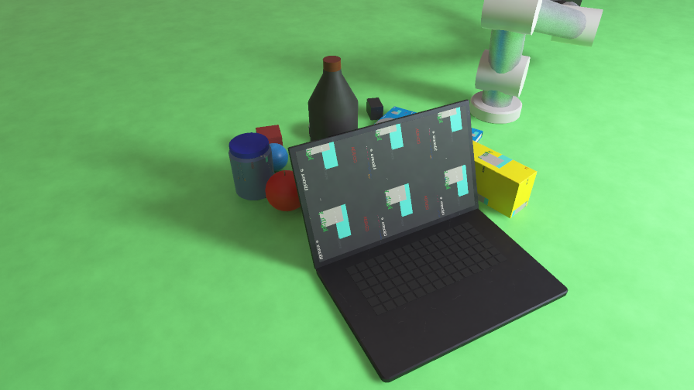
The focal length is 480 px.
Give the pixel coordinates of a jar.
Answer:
(251, 165)

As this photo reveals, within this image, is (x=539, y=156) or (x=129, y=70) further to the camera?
(x=129, y=70)

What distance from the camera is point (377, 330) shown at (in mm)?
724

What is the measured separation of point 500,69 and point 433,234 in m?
0.506

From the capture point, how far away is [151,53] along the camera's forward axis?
161.2 cm

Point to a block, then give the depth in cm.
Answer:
(374,108), 122.6 cm

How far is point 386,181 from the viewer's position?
0.843m

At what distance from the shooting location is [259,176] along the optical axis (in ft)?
3.114

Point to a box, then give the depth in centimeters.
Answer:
[502,181], 91.5 centimeters

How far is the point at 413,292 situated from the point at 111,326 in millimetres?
482

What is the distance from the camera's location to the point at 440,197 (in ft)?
2.957

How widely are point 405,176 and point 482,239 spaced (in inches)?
7.32

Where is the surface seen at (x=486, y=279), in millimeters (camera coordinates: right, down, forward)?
(236, 143, 802)

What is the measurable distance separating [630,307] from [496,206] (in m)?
0.291

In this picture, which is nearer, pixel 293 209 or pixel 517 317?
pixel 517 317

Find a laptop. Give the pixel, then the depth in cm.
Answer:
(412, 239), 87.9 cm

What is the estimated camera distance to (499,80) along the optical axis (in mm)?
1169

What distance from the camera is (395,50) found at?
5.293ft

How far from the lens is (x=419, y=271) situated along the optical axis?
0.817 meters

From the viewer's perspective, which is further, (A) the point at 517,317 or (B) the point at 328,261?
(B) the point at 328,261

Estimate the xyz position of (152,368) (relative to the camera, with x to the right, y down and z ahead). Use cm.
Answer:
(-28.1, 25.2, 69.0)
